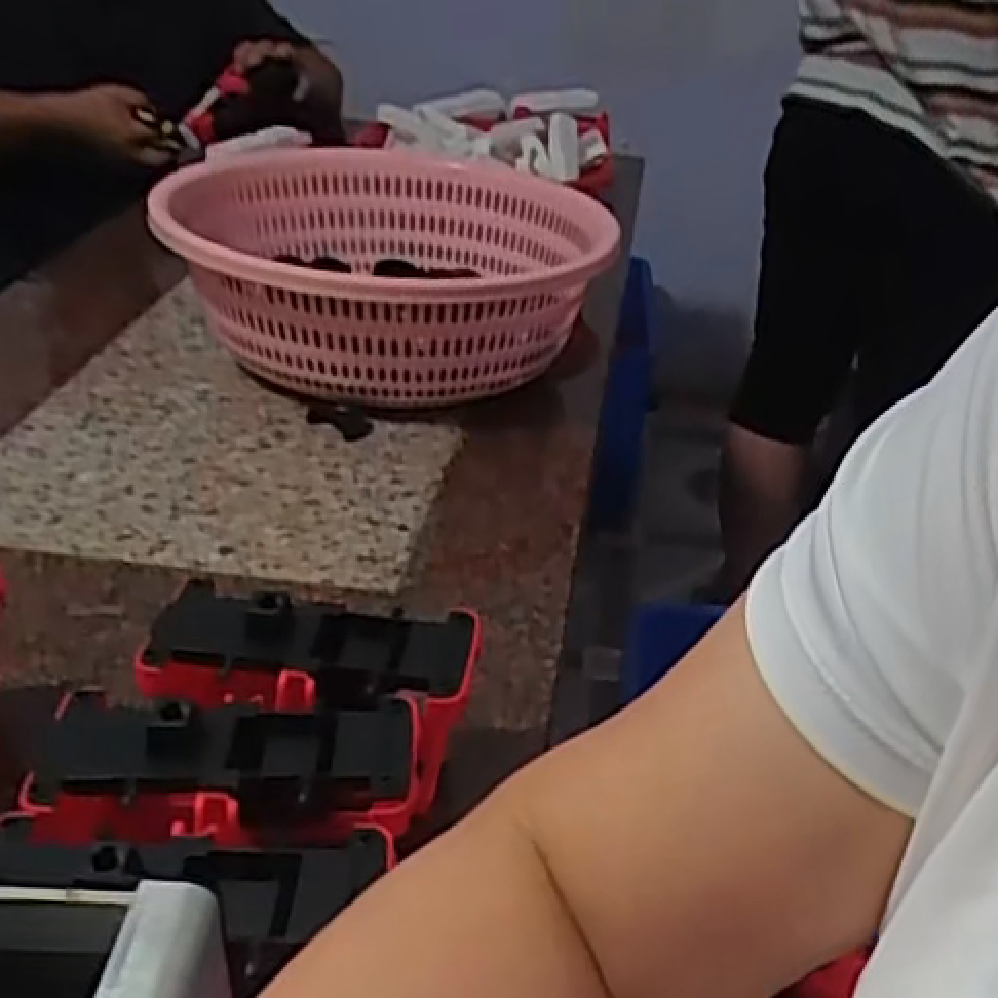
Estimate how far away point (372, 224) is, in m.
0.94
